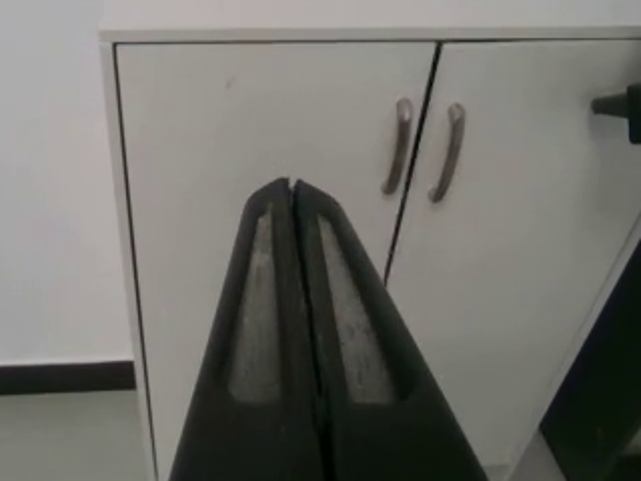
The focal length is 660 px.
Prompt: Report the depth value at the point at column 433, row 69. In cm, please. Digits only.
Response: 55.5

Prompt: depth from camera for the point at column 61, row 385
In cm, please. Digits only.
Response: 113.7

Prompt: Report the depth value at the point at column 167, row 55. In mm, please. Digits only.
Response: 482

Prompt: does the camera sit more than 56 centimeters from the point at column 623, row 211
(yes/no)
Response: yes

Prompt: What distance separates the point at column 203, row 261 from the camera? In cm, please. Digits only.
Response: 62.7

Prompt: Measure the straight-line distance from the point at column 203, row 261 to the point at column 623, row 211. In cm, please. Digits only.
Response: 42.6

